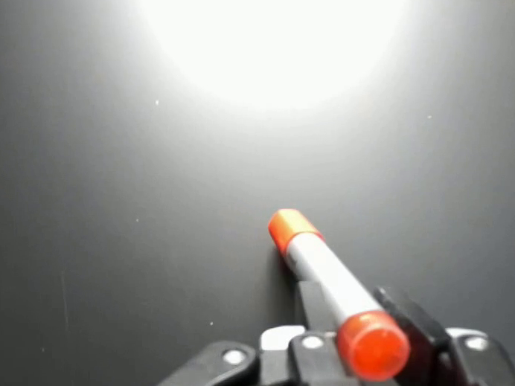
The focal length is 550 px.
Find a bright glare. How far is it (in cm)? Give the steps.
Position in the image: (275, 47)
Edge pixels: (166, 49), (383, 49)
Size in pixels = 383 - 166 = 217 px
Actual size: about 12.9 cm
Depth = focal length * actual size / size in pixels = 550 * 12.9 / 217 = 32.7 cm
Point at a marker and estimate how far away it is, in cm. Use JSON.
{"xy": [371, 340], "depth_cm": 13.6}
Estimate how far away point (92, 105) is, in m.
0.318
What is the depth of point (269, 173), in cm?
29.0
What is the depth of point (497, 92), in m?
0.298
